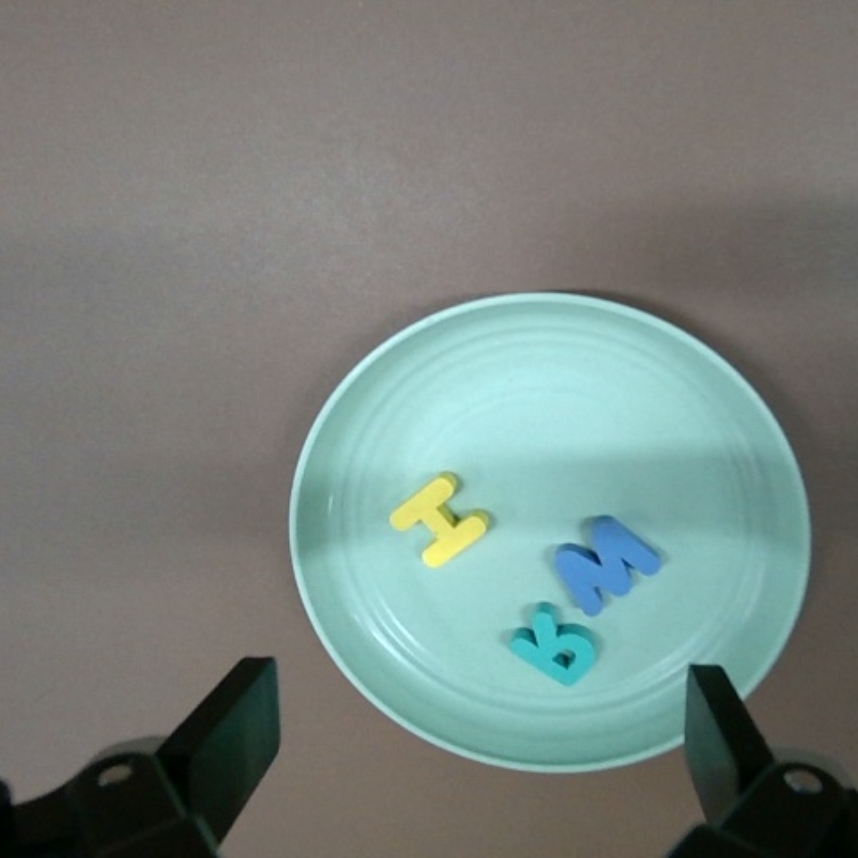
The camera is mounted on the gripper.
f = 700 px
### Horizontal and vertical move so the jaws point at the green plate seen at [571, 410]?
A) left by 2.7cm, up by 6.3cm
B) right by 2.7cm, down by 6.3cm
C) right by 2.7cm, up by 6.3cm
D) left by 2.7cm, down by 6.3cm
C

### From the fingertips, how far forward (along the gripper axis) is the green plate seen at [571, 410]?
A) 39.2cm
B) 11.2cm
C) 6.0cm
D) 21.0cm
B

